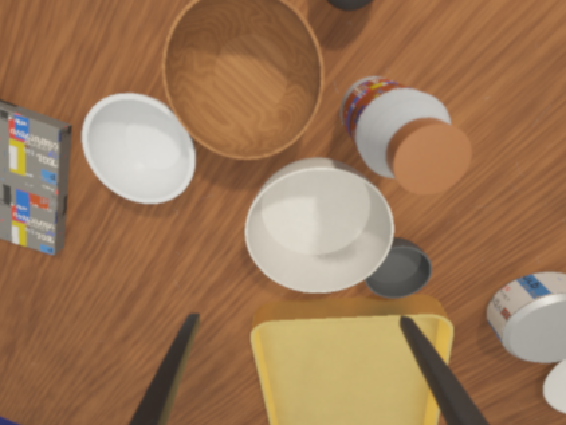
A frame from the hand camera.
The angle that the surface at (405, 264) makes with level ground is 0 deg.
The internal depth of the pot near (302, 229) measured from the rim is 4 centimeters.
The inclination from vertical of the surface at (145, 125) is 90 deg.
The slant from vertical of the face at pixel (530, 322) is 89 deg.
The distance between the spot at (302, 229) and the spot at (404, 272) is 10 centimeters.
